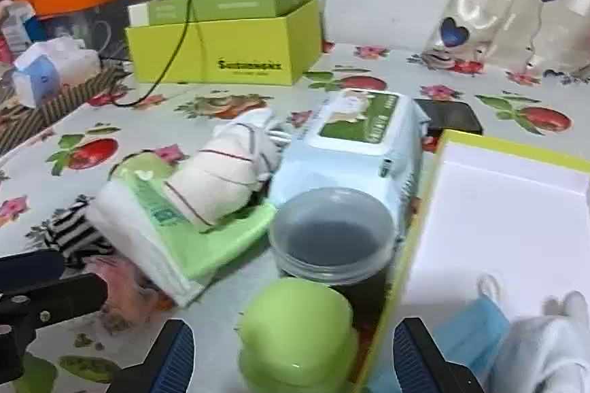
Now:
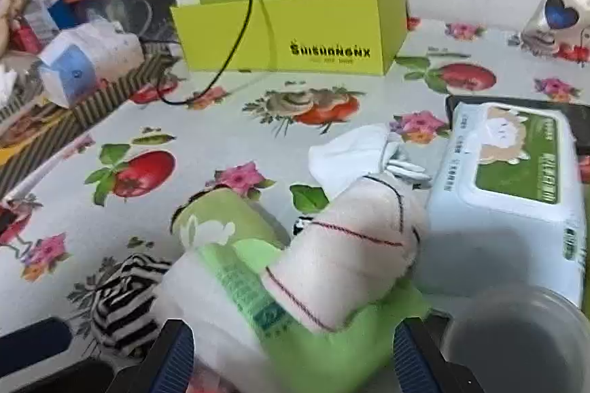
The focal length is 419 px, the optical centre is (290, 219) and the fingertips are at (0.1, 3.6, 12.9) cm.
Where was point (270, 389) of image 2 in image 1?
[162, 266]
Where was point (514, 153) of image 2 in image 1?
[355, 116]
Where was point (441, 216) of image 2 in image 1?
[291, 155]
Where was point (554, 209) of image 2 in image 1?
[376, 146]
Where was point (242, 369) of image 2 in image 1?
[144, 252]
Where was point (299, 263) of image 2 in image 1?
[184, 173]
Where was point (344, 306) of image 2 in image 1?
[213, 202]
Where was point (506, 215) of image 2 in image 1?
[337, 152]
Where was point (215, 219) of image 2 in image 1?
[140, 169]
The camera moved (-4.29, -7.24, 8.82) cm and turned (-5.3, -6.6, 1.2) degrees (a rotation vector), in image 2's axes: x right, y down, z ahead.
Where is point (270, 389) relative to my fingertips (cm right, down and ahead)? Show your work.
In image 1: (162, 266)
Lens distortion: small
Corrected for the turn = (162, 266) rotated by (5.3, 6.6, -1.2) degrees = (214, 228)
Disparity in y = 228 − 389 = -161 px
Pixels from centre = 228 − 219 = 9 px
Depth = (focal length × move down − pixels from centre × move ahead) / disparity = (419 × (-7.24) − 9 × 8.82) / (-161) = (-3033.56 − 79.38) / (-161) = -3112.94 / (-161) = 19.3 cm
Right of the camera ≈ -1.0 cm
Down from the camera ≈ 8.4 cm
From the fingertips = (right, down, depth) − fingertips = (-1.0, 8.4, 19.3) − (0.1, 3.6, 12.9) = (-1.1, 4.8, 6.4) cm
Is that point where the fingertips would close? no
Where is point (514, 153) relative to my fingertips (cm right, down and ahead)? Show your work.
In image 1: (355, 116)
Lens distortion: too large to triangulate
Depth ≈ 21.0 cm
Right of the camera ≈ 12.6 cm
Down from the camera ≈ -3.7 cm
From the fingertips = (right, down, depth) − fingertips = (12.6, -3.7, 21.0) − (0.1, 3.6, 12.9) = (12.5, -7.3, 8.1) cm
Is that point where the fingertips would close? no
